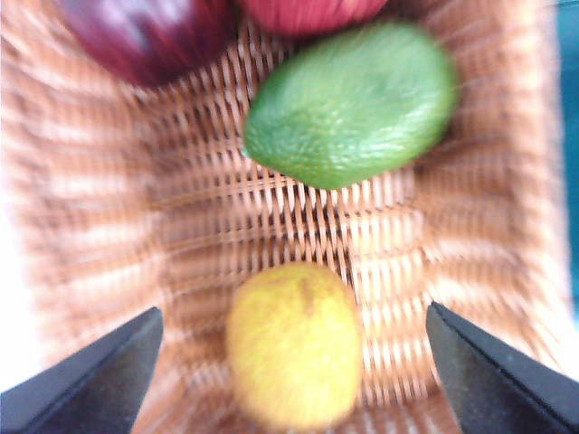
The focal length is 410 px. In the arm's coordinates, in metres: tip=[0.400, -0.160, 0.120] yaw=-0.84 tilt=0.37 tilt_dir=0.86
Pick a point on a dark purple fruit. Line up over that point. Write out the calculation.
Dark purple fruit: at (146, 37)
Going straight down, the gripper lands at: (303, 296)
Gap right in the picture ≈ -0.055 m
Gap up in the picture ≈ 0.095 m
Picture right, in the arm's axes = (cos(yaw), sin(yaw)) = (cos(-0.84), sin(-0.84)) = (0.667, -0.745)
Picture up, in the arm's axes = (-sin(yaw), cos(yaw)) = (0.745, 0.667)
Move = gap right × picture right + gap up × picture up = -0.055 × (0.667, -0.745) + 0.095 × (0.745, 0.667) = (0.034, 0.104) m
Target = tip + move = (0.400, -0.160) + (0.034, 0.104) = (0.434, -0.056) m
Distance to move = √(0.034² + 0.104²) = 0.109 m
Lined up already (within 0.02 m)? 0.109 ≥ 0.02, so no
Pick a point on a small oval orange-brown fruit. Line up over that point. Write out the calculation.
Small oval orange-brown fruit: at (294, 344)
Going straight down, the gripper lands at: (303, 296)
Gap right in the picture ≈ -0.003 m
Gap up in the picture ≈ -0.019 m
Picture right, in the arm's axes = (cos(yaw), sin(yaw)) = (cos(-0.84), sin(-0.84)) = (0.667, -0.745)
Picture up, in the arm's axes = (-sin(yaw), cos(yaw)) = (0.745, 0.667)
Move = gap right × picture right + gap up × picture up = -0.003 × (0.667, -0.745) + (-0.019) × (0.745, 0.667) = (-0.016, -0.010) m
Target = tip + move = (0.400, -0.160) + (-0.016, -0.010) = (0.384, -0.170) m
Distance to move = √((-0.016)² + (-0.010)²) = 0.019 m
Lined up already (within 0.02 m)? 0.019 < 0.02, so yes
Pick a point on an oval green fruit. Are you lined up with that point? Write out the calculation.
Oval green fruit: at (352, 106)
Going straight down, the gripper lands at: (303, 296)
Gap right in the picture ≈ 0.018 m
Gap up in the picture ≈ 0.068 m
Picture right, in the arm's axes = (cos(yaw), sin(yaw)) = (cos(-0.84), sin(-0.84)) = (0.667, -0.745)
Picture up, in the arm's axes = (-sin(yaw), cos(yaw)) = (0.745, 0.667)
Move = gap right × picture right + gap up × picture up = 0.018 × (0.667, -0.745) + 0.068 × (0.745, 0.667) = (0.063, 0.032) m
Target = tip + move = (0.400, -0.160) + (0.063, 0.032) = (0.463, -0.128) m
Distance to move = √(0.063² + 0.032²) = 0.071 m
Lined up (within 0.02 m)? 0.071 ≥ 0.02, so no
